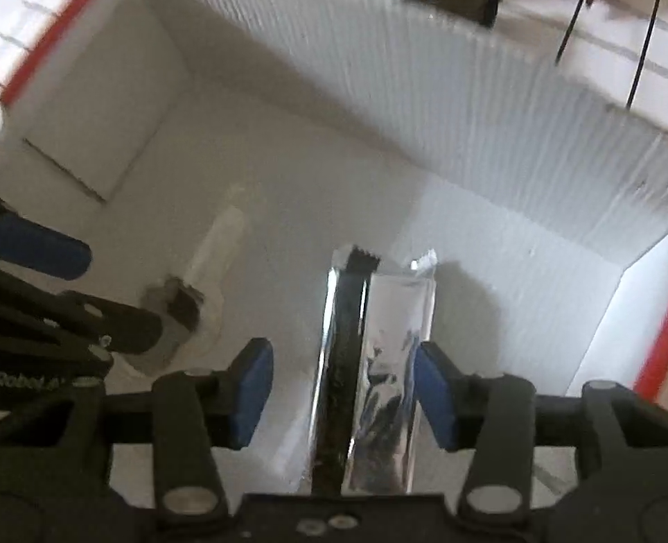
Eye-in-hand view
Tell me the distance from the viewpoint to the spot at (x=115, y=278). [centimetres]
27.5
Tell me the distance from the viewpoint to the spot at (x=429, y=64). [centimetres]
17.1
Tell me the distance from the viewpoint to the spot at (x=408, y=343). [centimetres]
21.2
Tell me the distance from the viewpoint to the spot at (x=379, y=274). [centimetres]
22.2
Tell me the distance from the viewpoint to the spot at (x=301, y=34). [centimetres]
20.1
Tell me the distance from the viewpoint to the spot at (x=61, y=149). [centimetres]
23.8
